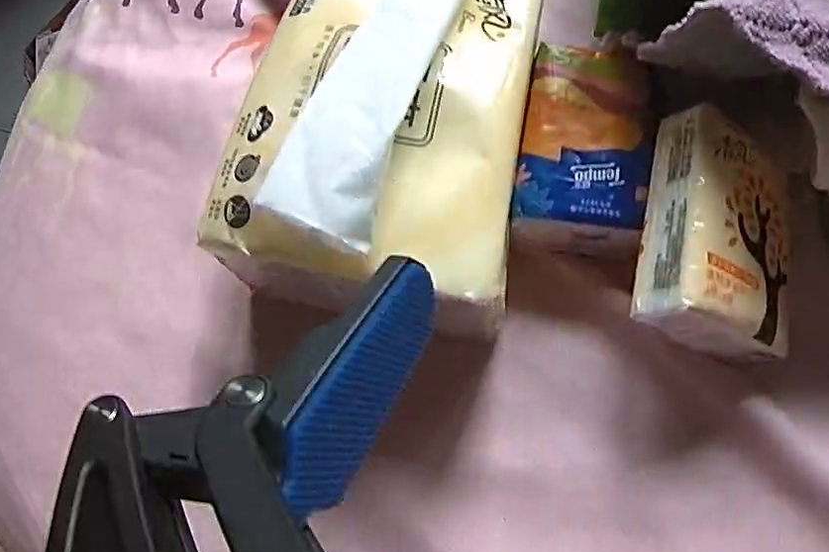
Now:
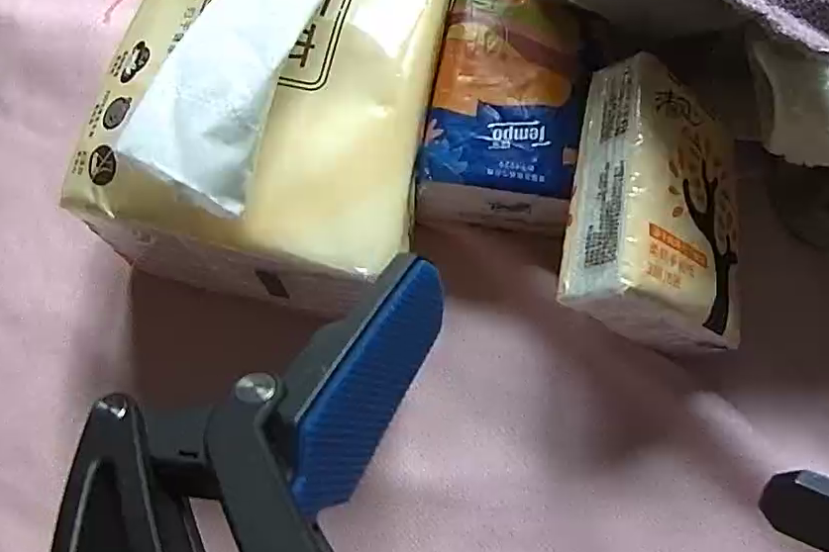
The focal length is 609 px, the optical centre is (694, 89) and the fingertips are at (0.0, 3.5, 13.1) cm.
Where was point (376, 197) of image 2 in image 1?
[480, 234]
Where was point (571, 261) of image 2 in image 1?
[643, 284]
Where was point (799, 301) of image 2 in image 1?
out of view
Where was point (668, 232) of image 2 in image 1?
[723, 259]
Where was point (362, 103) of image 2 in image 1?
[464, 155]
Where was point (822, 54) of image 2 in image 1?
out of view
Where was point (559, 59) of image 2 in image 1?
[630, 108]
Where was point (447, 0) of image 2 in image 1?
[531, 59]
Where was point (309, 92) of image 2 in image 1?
[418, 148]
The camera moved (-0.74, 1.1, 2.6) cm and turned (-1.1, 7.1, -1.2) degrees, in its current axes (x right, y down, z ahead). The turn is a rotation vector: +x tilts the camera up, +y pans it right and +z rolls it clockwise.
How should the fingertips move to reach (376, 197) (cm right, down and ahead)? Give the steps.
Same point in image 1: (480, 234)
Lens distortion: large, but it has little effect on this depth
Without the rotation = (480, 234) rotated by (1.1, -7.1, 1.2) degrees = (389, 224)
Disparity in y = 224 - 197 = 27 px
Pixels from centre = 224 - 89 = 135 px
Depth = (focal length * move down - pixels from centre * move ahead) / disparity = (609 * 1.1 - 135 * 2.6) / 27 = (669.9 - 351) / 27 = 318.9 / 27 = 11.8 cm
Right of the camera ≈ -6.9 cm
Down from the camera ≈ 2.4 cm
From the fingertips = (right, down, depth) - fingertips = (-6.9, 2.4, 11.8) - (0.0, 3.5, 13.1) = (-6.9, -1.1, -1.3) cm
Would closing now pinch that exact spot? no
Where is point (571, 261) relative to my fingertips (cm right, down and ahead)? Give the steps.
Same point in image 1: (643, 284)
Lens distortion: too large to triangulate
Estimated depth ≈ 13.7 cm
Right of the camera ≈ -2.9 cm
Down from the camera ≈ 4.1 cm
From the fingertips = (right, down, depth) - fingertips = (-2.9, 4.1, 13.7) - (0.0, 3.5, 13.1) = (-2.9, 0.6, 0.6) cm
Would closing now pinch that exact spot? maybe
